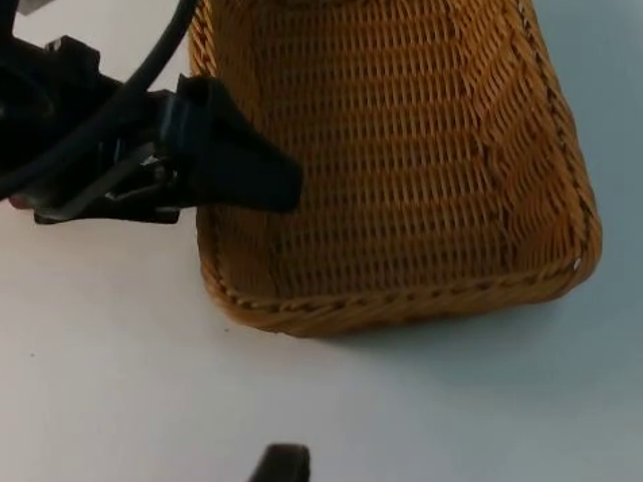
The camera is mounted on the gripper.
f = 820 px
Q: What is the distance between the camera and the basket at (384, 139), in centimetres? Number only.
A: 51.8
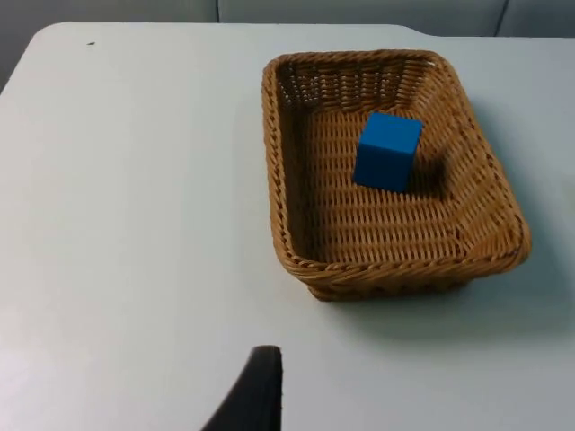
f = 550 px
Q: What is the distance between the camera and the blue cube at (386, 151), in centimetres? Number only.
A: 50.0
